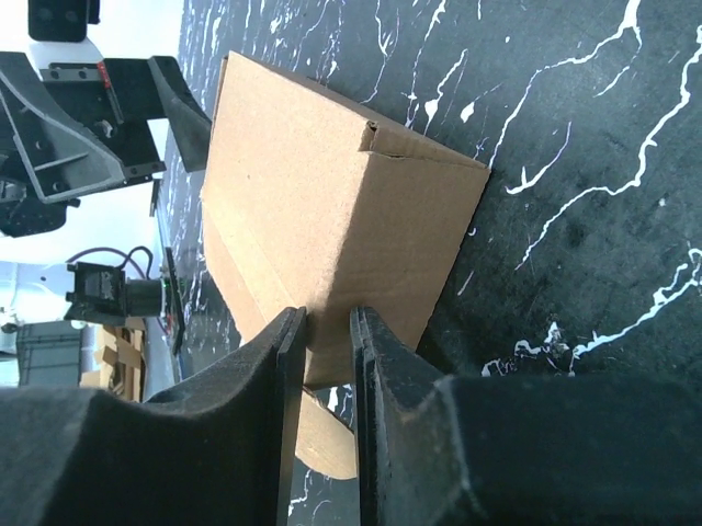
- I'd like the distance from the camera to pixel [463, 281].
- About 6 inches from the camera.
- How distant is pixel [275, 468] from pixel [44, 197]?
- 12 inches or so.
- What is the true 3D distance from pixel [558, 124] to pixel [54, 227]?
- About 19 inches.
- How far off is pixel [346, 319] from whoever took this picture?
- Roughly 6 inches from the viewpoint.
